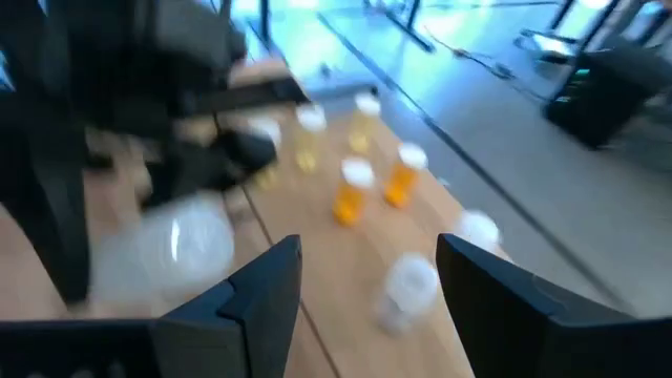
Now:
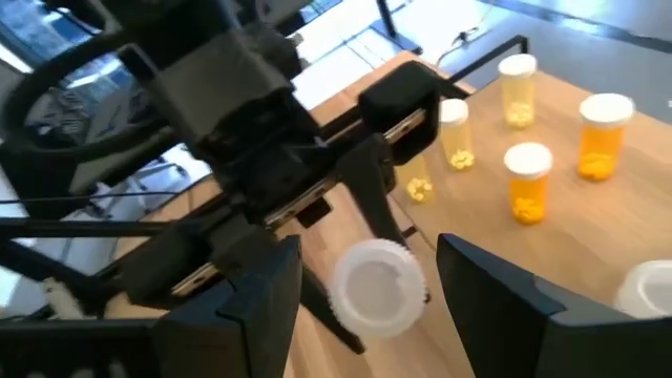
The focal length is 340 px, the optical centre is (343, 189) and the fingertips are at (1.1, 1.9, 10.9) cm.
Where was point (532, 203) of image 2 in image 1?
[351, 209]
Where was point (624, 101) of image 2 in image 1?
[422, 154]
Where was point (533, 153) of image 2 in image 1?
[362, 170]
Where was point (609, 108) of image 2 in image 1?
[412, 154]
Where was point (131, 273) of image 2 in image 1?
out of view
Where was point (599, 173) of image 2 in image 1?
[397, 202]
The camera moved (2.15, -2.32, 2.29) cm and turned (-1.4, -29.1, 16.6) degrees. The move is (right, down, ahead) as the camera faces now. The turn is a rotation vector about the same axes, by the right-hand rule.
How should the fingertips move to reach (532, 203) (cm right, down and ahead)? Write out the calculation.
Match in image 1: (351, 209)
Lens distortion: small
Corrected for the turn = (351, 209) rotated by (1.4, 29.1, -16.6) degrees = (545, 171)
Disparity in y = 171 - 203 = -32 px
Pixels from centre = 171 - 189 = -18 px
Depth = (focal length * move down - pixels from centre * move ahead) / disparity = (340 * (-2.32) - (-18) * 2.29) / (-32) = (-788.8 - (-41.22)) / (-32) = -747.58 / (-32) = 23.4 cm
Right of the camera: about 13.2 cm
Down from the camera: about 0.9 cm
From the fingertips = (right, down, depth) - fingertips = (13.2, 0.9, 23.4) - (1.1, 1.9, 10.9) = (12.1, -1.0, 12.5) cm
Between the fingers? no
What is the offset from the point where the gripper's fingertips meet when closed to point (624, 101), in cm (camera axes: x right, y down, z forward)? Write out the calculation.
Match in image 1: (422, 154)
Lens distortion: small
Corrected for the turn = (422, 154) rotated by (1.4, 29.1, -16.6) degrees = (627, 76)
Disparity in y = 76 - 101 = -25 px
Pixels from centre = 76 - 189 = -113 px
Depth = (focal length * move down - pixels from centre * move ahead) / disparity = (340 * (-2.32) - (-113) * 2.29) / (-25) = (-788.8 - (-258.77)) / (-25) = -530.03 / (-25) = 21.2 cm
Right of the camera: about 17.8 cm
Down from the camera: about -5.6 cm
From the fingertips = (right, down, depth) - fingertips = (17.8, -5.6, 21.2) - (1.1, 1.9, 10.9) = (16.7, -7.5, 10.3) cm
Between the fingers? no
